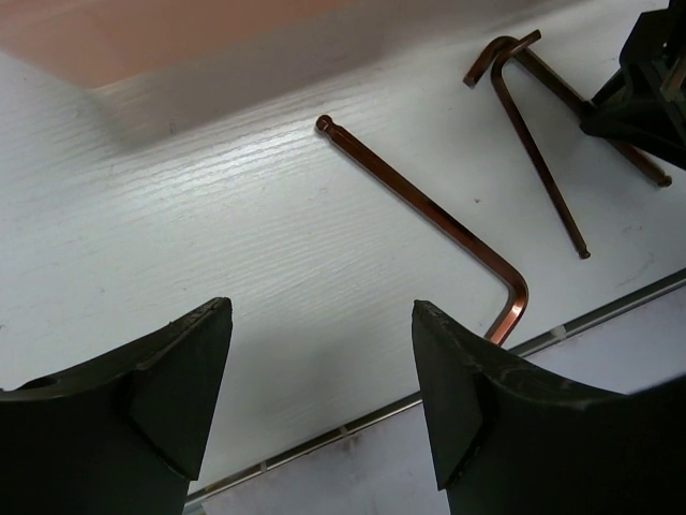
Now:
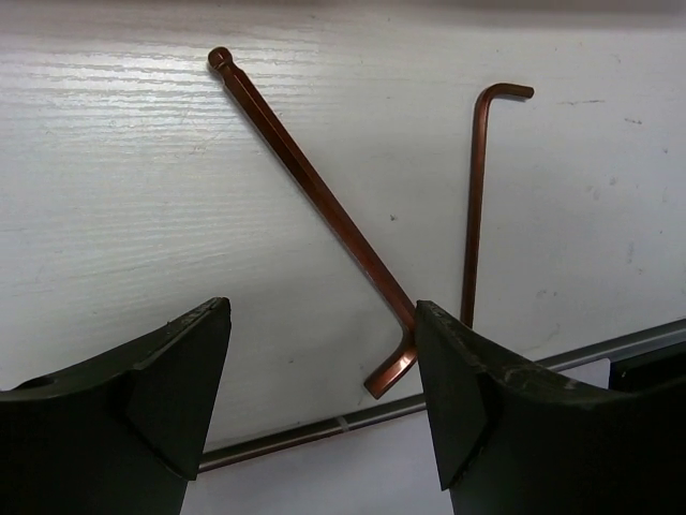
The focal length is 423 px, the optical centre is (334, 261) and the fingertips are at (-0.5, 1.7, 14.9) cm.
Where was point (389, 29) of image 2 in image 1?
[437, 56]
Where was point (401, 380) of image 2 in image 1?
[516, 328]
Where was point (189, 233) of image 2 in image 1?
[330, 251]
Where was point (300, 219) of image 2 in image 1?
[406, 221]
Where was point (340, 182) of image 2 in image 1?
[429, 185]
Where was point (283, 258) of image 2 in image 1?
[400, 252]
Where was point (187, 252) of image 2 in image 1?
[331, 265]
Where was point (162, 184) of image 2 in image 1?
[304, 220]
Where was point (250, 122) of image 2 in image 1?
[353, 160]
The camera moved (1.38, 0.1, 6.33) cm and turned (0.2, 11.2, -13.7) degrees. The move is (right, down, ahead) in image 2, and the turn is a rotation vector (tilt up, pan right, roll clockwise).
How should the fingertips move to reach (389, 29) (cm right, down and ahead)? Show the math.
Same point in image 1: (437, 56)
Lens distortion: small
Without the rotation = (437, 56) rotated by (-0.2, -11.2, 13.7) degrees = (396, 85)
Shift in y = 85 - 29 = 56 px
Pixels from centre = 85 - 261 = -176 px
Depth = (focal length × move down - pixels from centre × move ahead) / shift = (423 × 0.1 - (-176) × 6.33) / 56 = (42.3 - (-1114.08)) / 56 = 1156.38 / 56 = 20.6 cm
Right of the camera ≈ 2.7 cm
Down from the camera ≈ -11.5 cm
From the fingertips = (right, down, depth) - fingertips = (2.7, -11.5, 20.6) - (-0.5, 1.7, 14.9) = (3.2, -13.2, 5.7) cm
Is that point where the fingertips would close? no
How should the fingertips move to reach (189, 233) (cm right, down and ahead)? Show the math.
Same point in image 1: (330, 251)
Lens distortion: small
Without the rotation = (330, 251) rotated by (-0.2, -11.2, 13.7) degrees = (249, 242)
Shift in x = 249 - 189 = 60 px
Pixels from centre = 249 - 334 = -85 px
Depth = (focal length × move right - pixels from centre × move ahead) / shift = (423 × 1.38 - (-85) × 6.33) / 60 = (583.74 - (-538.05)) / 60 = 1121.79 / 60 = 18.7 cm
Right of the camera = (x - centre x) × depth / focal length = (189 - 334) × 18.7 / 423 = -6.4 cm
Down from the camera = (y - centre y) × depth / focal length = (233 - 261) × 18.7 / 423 = -1.2 cm
From the fingertips = (right, down, depth) - fingertips = (-6.4, -1.2, 18.7) - (-0.5, 1.7, 14.9) = (-5.9, -2.9, 3.8) cm
Is that point where the fingertips would close? no
